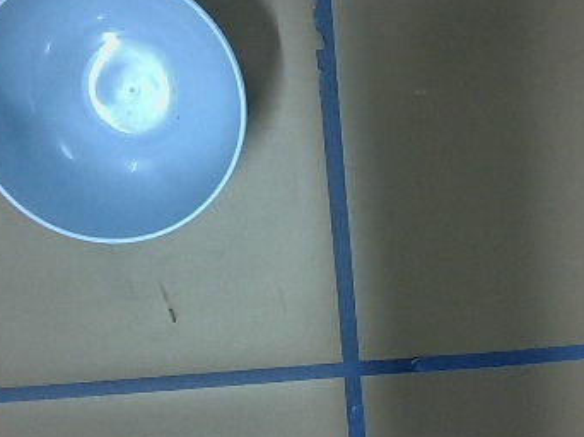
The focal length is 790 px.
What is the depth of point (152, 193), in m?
0.418
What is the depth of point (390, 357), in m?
0.474
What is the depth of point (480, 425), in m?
0.487
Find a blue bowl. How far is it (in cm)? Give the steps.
Position in the image: (103, 96)
Edges: (7, 198), (198, 7)
Apparent size = √((198 − 7)² + (198 − 7)²) = 270 px
Actual size ≈ 13.4 cm
Distance = focal length × actual size ÷ apparent size = 790 × 13.4 ÷ 270 = 39.2 cm
